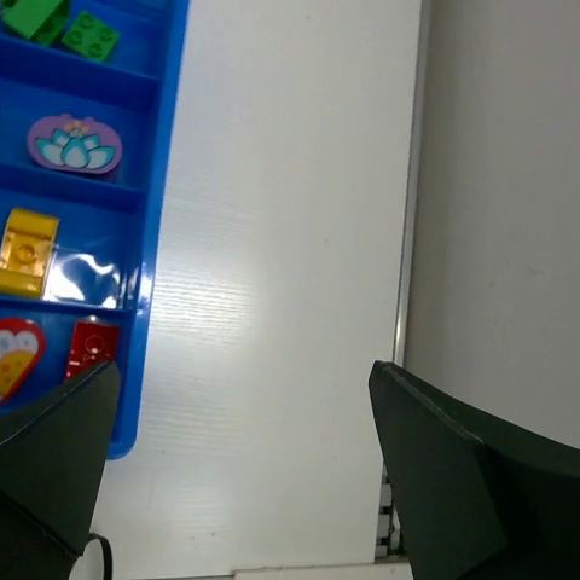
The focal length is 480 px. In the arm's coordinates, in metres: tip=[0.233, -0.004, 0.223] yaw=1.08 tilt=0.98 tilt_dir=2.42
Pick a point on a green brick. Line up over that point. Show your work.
Green brick: pixel (91, 39)
Going straight down, the gripper lands at: (145, 346)
Offset right in the picture: about -0.047 m
Offset up in the picture: about 0.230 m
Picture right, in the arm's axes = (cos(yaw), sin(yaw)) = (cos(1.08), sin(1.08)) = (0.471, 0.882)
Picture up, in the arm's axes = (-sin(yaw), cos(yaw)) = (-0.882, 0.471)
Move = offset right * picture right + offset up * picture up = -0.047 * (0.471, 0.882) + 0.230 * (-0.882, 0.471) = (-0.225, 0.067) m
Target = tip + move = (0.233, -0.004) + (-0.225, 0.067) = (0.008, 0.063) m
Length of the move = sqrt((-0.225)^2 + 0.067^2) = 0.235 m
Lined up before moving (within 0.02 m)? 0.235 >= 0.02, so no
